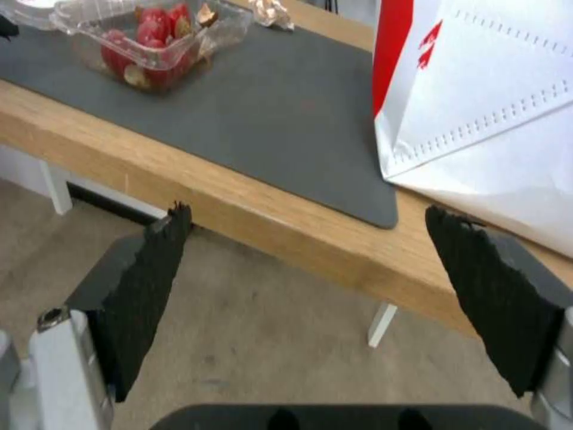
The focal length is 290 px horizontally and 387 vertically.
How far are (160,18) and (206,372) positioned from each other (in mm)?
752

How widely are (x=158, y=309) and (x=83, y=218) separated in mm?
1298

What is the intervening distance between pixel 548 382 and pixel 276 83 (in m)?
0.31

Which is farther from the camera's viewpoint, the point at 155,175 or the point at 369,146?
the point at 369,146

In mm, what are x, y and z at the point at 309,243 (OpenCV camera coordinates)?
(14, 14, 188)

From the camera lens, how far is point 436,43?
19.4 centimetres

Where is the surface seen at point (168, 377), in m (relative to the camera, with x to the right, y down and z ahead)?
(-0.337, 0.347, 0.812)

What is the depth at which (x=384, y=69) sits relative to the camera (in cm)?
23.5

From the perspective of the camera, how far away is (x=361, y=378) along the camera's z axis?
95.6 centimetres

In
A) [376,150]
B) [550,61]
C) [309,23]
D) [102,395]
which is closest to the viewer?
[102,395]

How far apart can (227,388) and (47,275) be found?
0.69 metres

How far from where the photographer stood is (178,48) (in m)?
0.24

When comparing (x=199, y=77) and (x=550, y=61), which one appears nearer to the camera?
(x=550, y=61)

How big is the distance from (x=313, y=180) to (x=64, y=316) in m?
0.17

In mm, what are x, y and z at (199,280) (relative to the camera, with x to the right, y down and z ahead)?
(-319, 181, 1043)

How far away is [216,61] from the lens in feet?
1.10

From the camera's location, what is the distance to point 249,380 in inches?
33.90

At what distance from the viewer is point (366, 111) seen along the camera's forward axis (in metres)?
0.34

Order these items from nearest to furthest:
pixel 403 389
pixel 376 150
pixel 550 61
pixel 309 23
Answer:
pixel 550 61, pixel 376 150, pixel 309 23, pixel 403 389

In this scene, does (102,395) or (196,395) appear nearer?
(102,395)

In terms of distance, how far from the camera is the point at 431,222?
0.12 meters

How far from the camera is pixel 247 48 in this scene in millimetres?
389

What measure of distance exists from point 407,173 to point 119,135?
22.0 cm
